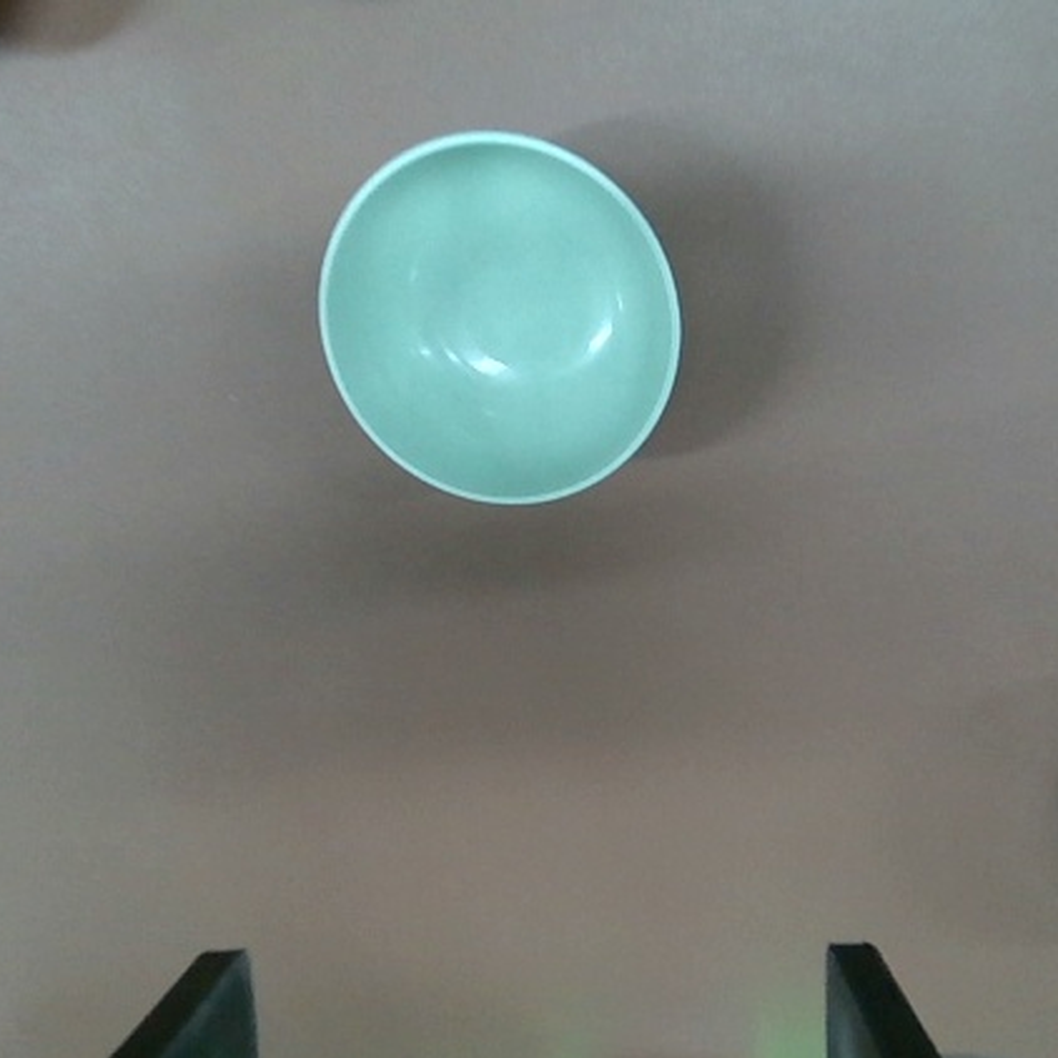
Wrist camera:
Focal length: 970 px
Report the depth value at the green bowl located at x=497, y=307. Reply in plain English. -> The depth of the green bowl located at x=497, y=307 is 40.3 cm.
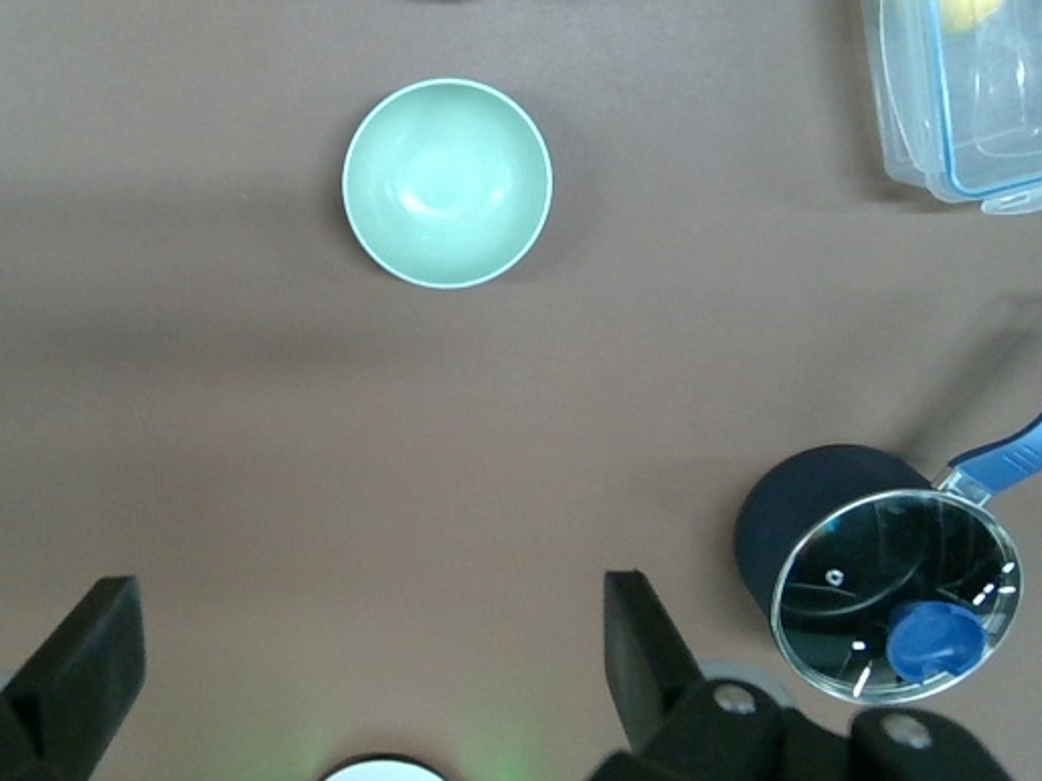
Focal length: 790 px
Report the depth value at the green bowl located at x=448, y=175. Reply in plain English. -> The depth of the green bowl located at x=448, y=175 is 55.5 cm.
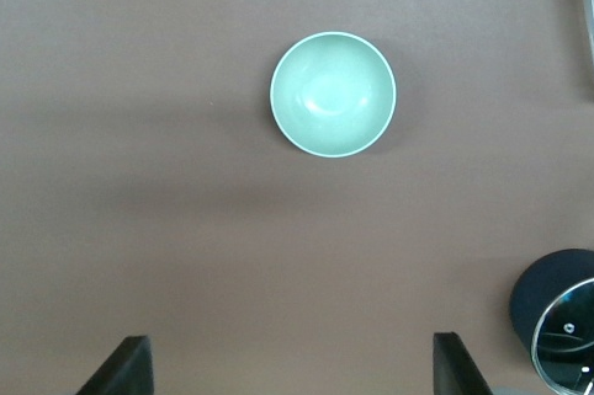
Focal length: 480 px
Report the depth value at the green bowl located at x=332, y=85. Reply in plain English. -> The depth of the green bowl located at x=332, y=85 is 56.2 cm.
